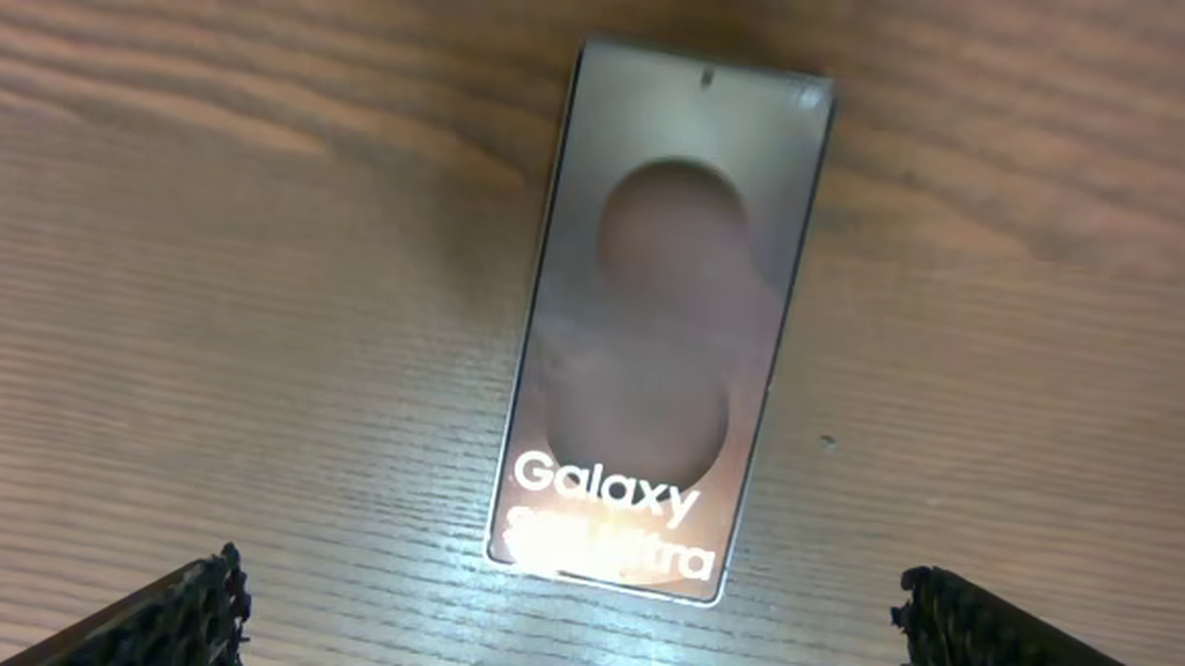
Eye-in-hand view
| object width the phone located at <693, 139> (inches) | 3.0 |
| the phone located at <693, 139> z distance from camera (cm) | 19.1 |
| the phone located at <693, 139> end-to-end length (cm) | 16.0 |
